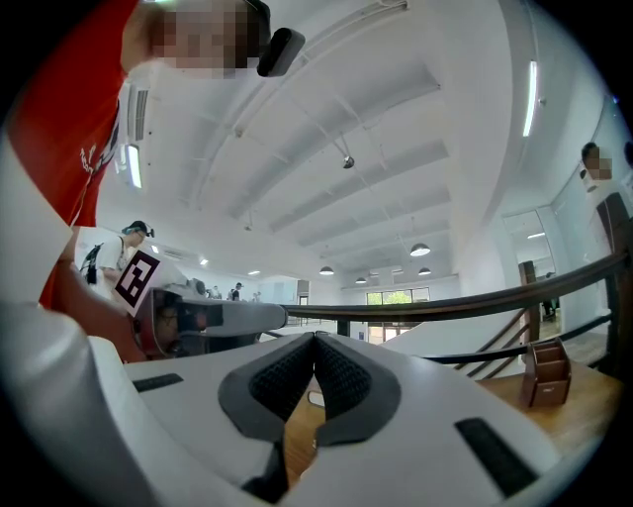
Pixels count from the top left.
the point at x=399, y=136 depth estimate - 2112 mm
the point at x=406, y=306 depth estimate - 505 mm
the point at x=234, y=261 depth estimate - 4360 mm
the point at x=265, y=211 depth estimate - 4225 mm
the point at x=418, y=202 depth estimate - 3607 mm
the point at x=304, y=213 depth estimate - 4221 mm
